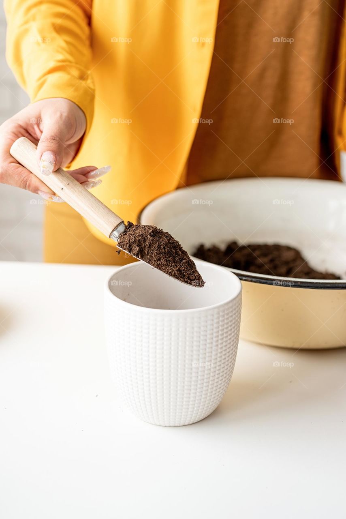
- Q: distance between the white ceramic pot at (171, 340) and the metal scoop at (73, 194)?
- My estimate is 17.8 cm.
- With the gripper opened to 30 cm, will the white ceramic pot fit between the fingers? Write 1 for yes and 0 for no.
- 1
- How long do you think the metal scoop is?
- About 22.5 cm.
